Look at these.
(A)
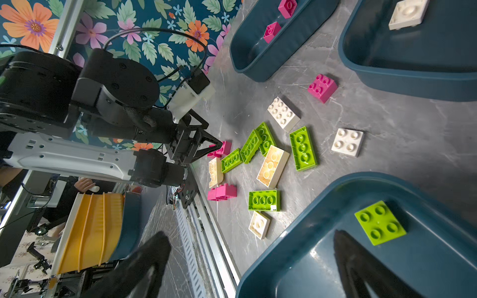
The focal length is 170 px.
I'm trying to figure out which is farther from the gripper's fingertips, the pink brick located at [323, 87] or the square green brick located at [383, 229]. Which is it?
the pink brick
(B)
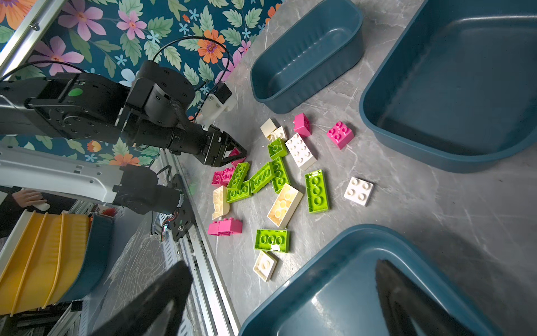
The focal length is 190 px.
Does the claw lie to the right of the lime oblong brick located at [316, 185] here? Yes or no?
no
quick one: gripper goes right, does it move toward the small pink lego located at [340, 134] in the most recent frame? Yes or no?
yes
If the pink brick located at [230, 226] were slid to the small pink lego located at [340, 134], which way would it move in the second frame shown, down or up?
up
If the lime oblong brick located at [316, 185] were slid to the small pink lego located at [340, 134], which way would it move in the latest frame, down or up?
up
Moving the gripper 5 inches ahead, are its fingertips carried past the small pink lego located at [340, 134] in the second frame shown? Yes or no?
no
